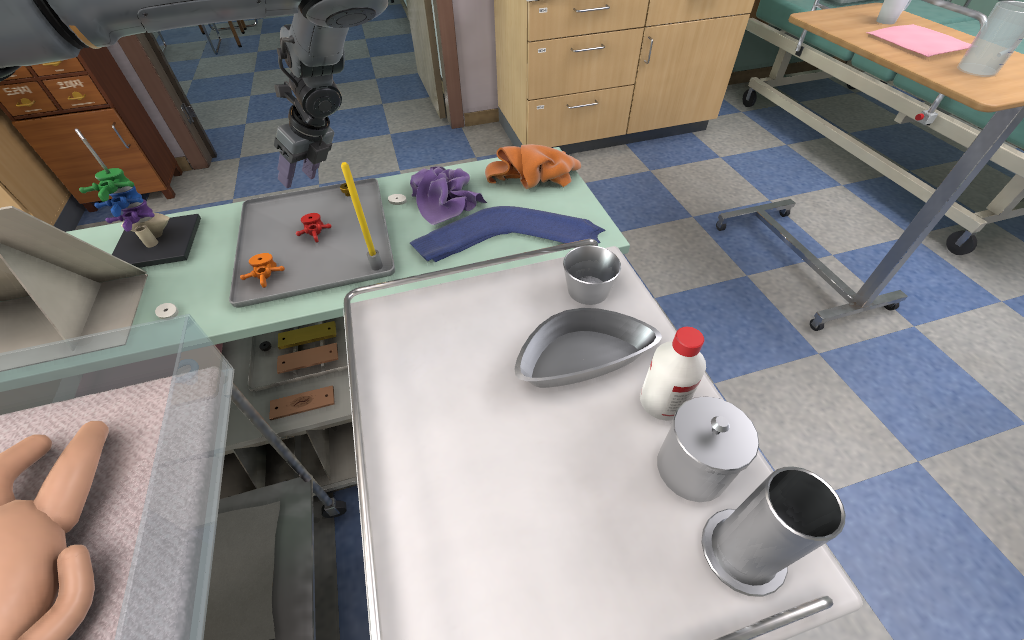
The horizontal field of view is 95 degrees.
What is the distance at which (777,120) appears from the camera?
2.988 m

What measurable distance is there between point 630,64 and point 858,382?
181.3 centimetres

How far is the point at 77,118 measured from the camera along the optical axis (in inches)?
84.12

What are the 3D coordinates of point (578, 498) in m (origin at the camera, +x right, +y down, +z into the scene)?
(0.074, 0.200, 0.522)

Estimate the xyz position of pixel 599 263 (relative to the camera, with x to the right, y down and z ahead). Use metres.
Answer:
(0.138, -0.089, 0.734)

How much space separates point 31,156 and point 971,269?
14.173ft

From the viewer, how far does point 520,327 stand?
68.8 cm

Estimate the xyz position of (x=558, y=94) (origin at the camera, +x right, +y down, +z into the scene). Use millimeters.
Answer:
(239, -1161, 2402)

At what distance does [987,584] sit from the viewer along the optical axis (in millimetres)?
1259

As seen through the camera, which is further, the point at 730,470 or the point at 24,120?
the point at 24,120

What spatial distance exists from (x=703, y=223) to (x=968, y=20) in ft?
5.986

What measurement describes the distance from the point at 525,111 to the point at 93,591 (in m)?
2.432

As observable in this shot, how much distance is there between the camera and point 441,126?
9.897ft

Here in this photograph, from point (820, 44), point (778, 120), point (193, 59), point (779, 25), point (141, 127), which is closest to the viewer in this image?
point (141, 127)

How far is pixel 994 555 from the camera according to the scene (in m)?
1.305

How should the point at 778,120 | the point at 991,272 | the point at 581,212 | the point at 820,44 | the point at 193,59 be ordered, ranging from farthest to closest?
the point at 193,59
the point at 778,120
the point at 820,44
the point at 991,272
the point at 581,212

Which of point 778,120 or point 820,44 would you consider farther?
point 778,120

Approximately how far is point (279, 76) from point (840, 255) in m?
3.935

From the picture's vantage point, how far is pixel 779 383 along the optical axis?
1689 millimetres

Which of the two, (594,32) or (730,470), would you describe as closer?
(730,470)

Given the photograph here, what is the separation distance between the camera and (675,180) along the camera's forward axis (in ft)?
8.398

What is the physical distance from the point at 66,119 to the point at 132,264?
6.234 feet

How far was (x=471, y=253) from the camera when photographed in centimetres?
97.4
